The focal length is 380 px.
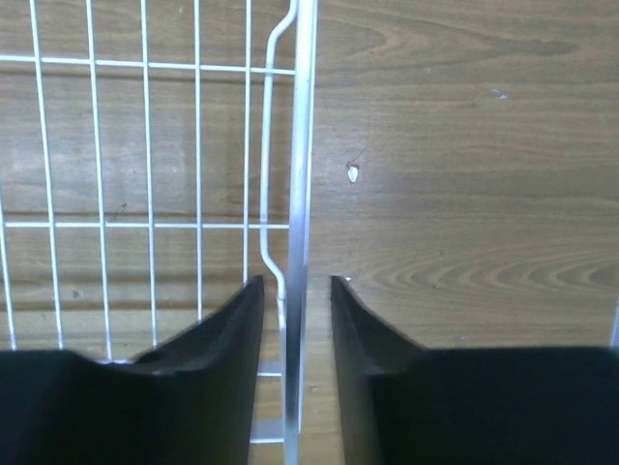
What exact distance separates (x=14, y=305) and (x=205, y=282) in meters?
0.13

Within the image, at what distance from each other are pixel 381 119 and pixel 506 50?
0.10 metres

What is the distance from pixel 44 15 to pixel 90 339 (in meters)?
0.21

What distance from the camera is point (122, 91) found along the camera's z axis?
0.24m

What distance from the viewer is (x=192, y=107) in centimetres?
24.3

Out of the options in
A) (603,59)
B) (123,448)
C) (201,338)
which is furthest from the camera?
(603,59)

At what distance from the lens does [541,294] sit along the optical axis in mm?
294

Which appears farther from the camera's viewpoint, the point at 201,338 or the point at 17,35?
the point at 17,35

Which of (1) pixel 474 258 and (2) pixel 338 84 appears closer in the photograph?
(2) pixel 338 84

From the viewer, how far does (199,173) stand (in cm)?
24.9

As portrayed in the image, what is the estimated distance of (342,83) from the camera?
0.25 metres

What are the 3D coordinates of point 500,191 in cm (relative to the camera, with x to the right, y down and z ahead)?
(13.7, -3.1, 27.5)

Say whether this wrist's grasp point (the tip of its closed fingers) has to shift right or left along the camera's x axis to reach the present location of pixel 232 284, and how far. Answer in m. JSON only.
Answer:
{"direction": "left", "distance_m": 0.050}

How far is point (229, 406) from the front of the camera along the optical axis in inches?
3.09

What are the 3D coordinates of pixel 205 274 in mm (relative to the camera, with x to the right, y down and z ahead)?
(-74, 28, 264)

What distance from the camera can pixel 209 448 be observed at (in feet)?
0.22

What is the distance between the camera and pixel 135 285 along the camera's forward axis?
0.852 feet

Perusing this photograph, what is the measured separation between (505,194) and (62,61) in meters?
0.31

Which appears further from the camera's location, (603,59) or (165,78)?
(603,59)

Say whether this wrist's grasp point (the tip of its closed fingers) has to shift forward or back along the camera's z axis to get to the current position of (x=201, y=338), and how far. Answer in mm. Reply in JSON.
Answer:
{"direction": "back", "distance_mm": 62}

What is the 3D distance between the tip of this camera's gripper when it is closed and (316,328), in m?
0.14

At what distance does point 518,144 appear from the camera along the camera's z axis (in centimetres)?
27.0

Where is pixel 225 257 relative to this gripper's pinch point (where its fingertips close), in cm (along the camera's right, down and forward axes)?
(-5.4, -0.4, 11.4)

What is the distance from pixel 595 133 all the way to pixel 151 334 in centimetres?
35.3

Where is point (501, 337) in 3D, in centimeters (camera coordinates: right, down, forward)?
(14.9, 8.1, 29.7)

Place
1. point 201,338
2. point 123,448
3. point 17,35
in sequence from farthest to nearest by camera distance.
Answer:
point 17,35, point 201,338, point 123,448

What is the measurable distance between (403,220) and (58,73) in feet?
0.80
